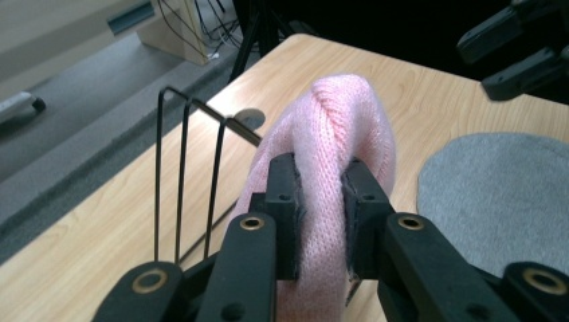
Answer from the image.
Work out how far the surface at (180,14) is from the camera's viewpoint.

138.0 cm

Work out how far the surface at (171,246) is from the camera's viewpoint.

30.9 cm

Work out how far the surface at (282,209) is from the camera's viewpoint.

7.7 cm

